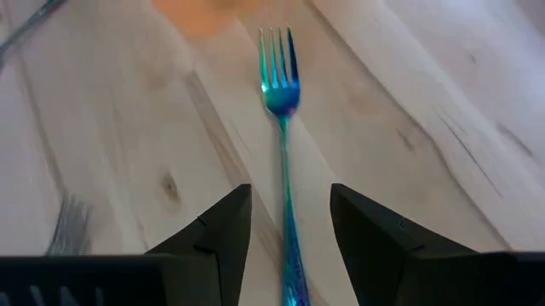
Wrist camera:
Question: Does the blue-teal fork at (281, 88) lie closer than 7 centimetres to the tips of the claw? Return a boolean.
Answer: False

